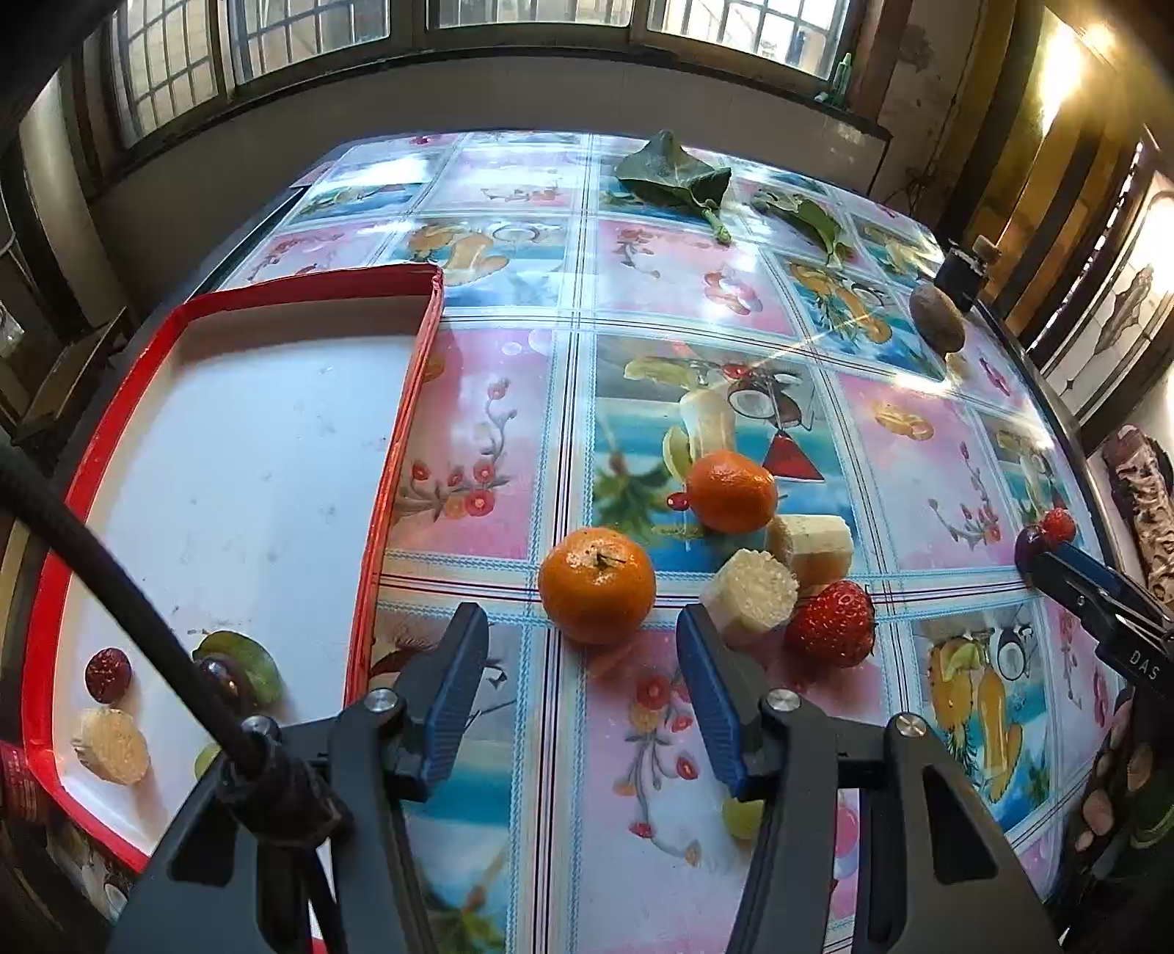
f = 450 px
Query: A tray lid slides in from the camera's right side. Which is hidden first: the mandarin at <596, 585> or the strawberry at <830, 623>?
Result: the strawberry
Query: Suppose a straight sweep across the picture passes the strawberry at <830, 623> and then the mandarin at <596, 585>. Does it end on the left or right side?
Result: left
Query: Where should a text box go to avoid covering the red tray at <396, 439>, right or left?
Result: right
